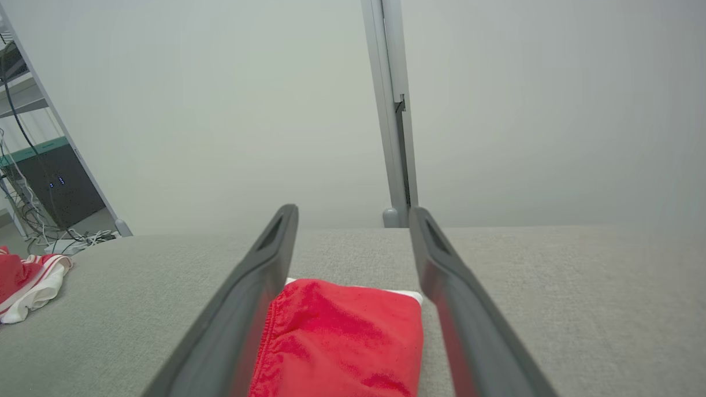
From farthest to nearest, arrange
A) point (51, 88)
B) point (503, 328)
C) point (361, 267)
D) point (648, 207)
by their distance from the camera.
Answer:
point (51, 88)
point (648, 207)
point (361, 267)
point (503, 328)

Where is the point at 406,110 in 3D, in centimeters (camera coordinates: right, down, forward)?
(10.6, -17.6, 55.9)

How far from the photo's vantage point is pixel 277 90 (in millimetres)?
610

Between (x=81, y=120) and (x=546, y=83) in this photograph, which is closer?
(x=546, y=83)

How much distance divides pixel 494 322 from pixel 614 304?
0.248 metres

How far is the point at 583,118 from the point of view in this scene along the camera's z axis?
1.580 ft

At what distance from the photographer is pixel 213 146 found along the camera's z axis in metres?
0.723

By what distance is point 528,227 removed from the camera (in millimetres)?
356

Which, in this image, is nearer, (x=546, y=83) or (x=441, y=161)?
(x=546, y=83)

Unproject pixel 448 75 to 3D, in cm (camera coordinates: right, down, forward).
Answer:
(17.3, -22.4, 51.0)

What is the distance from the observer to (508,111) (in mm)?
510

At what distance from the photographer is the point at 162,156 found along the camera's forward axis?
784 mm

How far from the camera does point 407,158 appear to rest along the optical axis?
0.607 metres

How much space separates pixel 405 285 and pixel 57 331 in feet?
1.329

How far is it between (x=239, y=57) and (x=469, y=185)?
1.837 feet

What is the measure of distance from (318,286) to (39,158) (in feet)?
7.147

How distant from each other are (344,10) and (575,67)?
1.339 ft

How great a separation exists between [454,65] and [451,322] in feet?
1.749

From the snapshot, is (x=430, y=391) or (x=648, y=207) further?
(x=648, y=207)

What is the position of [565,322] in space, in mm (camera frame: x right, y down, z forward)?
(167, 98, 214)

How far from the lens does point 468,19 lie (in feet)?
1.519

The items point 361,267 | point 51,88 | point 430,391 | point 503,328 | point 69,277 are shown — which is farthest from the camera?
point 51,88

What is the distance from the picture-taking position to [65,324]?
0.320m
